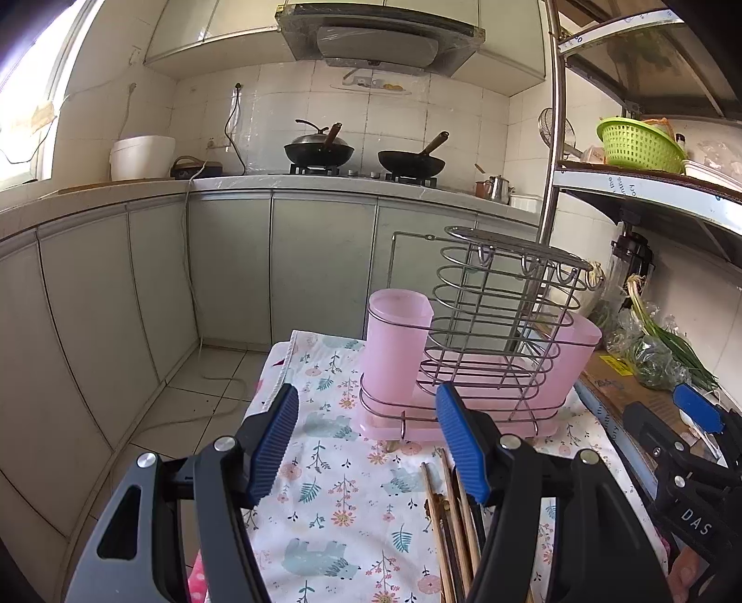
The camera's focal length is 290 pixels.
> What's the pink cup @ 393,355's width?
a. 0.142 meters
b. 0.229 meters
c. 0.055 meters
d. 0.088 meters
c
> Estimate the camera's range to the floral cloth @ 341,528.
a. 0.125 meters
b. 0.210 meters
b
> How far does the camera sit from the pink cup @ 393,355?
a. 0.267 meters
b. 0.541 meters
a
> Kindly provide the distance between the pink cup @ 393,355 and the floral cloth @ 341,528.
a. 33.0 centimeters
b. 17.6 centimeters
b
